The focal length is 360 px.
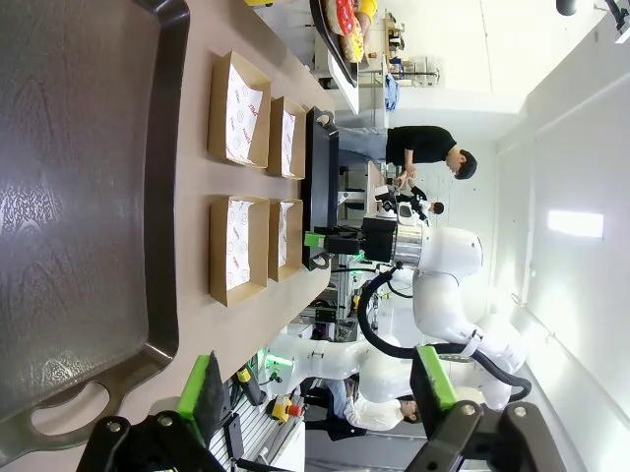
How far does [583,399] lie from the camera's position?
197.7 cm

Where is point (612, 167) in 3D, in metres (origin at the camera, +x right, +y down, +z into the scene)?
(2.151, -0.529, 1.875)

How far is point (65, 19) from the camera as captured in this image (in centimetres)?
19.0

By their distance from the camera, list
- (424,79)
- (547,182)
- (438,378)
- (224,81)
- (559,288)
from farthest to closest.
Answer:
(424,79) → (547,182) → (559,288) → (224,81) → (438,378)

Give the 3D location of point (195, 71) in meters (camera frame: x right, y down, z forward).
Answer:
(-0.145, -0.207, 0.383)

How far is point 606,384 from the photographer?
68.33 inches

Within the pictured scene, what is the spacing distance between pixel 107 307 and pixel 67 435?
121 mm

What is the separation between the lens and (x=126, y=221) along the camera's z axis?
0.978ft

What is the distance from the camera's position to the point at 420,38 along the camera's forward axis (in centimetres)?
360.4

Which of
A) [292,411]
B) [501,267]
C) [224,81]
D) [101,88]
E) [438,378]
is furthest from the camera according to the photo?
[501,267]

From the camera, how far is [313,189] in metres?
0.881

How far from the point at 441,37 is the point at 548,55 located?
1.289 metres

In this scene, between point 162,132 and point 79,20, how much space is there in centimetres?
14.2

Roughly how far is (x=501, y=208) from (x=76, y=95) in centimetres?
480.1

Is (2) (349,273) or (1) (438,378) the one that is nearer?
(1) (438,378)

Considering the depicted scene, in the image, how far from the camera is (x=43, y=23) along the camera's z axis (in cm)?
17.2

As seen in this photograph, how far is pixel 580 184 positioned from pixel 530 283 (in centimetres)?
134.6

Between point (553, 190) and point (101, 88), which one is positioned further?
point (553, 190)

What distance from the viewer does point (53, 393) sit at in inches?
8.21

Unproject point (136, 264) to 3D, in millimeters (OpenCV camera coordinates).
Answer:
(-171, 22, 313)

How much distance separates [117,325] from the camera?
0.287 m

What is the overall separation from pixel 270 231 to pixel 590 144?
9.406 ft

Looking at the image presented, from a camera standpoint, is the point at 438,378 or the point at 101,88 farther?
the point at 101,88
